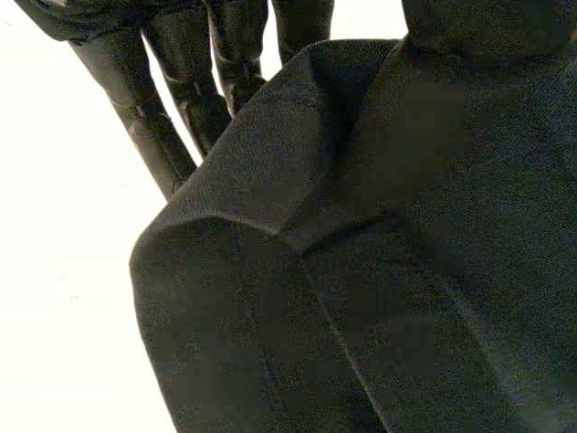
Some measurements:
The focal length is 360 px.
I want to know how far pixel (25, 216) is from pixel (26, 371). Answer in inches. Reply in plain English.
About 7.4 inches.
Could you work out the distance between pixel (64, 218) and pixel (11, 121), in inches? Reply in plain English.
Roughly 6.0 inches in a straight line.
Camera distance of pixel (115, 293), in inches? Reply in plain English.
About 18.3 inches from the camera.
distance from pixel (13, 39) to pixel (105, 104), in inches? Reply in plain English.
About 5.9 inches.
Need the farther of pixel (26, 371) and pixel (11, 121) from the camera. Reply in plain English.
Pixel (11, 121), I'd say.
